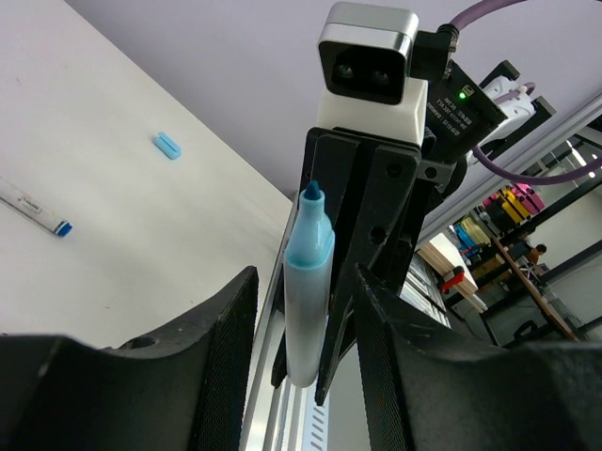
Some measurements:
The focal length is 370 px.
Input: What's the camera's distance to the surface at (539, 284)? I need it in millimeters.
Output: Somewhere near 3731 mm.
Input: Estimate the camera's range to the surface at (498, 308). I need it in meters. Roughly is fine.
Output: 4.29 m.
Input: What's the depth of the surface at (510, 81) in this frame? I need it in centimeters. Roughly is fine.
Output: Looks like 44 cm.
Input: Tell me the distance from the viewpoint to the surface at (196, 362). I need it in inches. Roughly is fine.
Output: Depth: 3 in.
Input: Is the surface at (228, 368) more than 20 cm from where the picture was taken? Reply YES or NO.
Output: NO
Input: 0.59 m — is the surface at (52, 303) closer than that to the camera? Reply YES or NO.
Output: YES
